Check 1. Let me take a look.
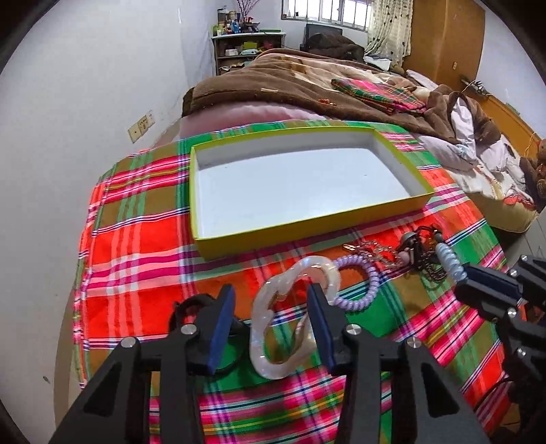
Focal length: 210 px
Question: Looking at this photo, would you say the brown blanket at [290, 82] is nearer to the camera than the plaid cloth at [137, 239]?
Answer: no

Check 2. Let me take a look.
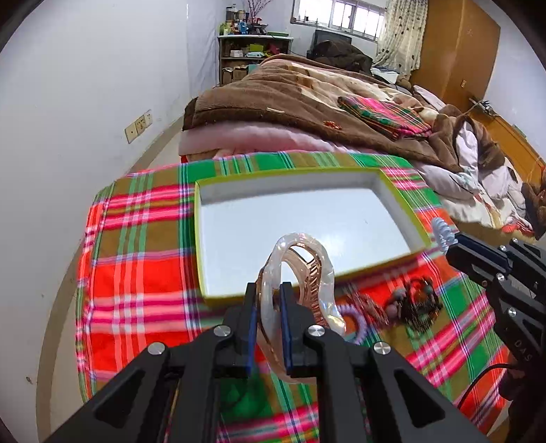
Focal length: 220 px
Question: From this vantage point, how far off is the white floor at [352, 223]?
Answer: 27.1 cm

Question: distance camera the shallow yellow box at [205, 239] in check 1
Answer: 15.7 cm

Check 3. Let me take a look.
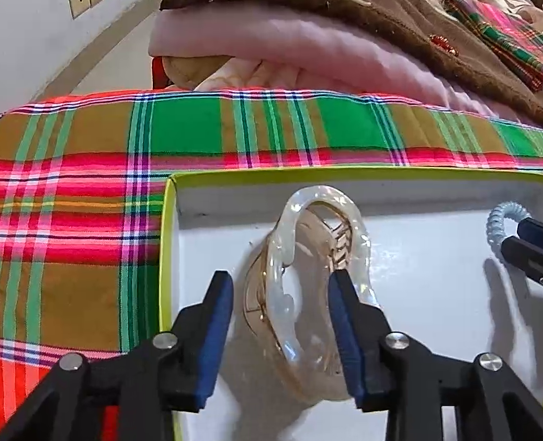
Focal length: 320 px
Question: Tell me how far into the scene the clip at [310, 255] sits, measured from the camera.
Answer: 16.0 cm

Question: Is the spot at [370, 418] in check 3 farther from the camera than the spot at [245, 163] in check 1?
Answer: no

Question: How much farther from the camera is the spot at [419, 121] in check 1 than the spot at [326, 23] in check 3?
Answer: 23.8 cm

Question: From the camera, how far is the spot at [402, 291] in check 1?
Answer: 16.3 cm

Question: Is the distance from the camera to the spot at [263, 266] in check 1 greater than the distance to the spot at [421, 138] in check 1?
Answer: no

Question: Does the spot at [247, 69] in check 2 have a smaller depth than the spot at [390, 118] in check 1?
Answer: no

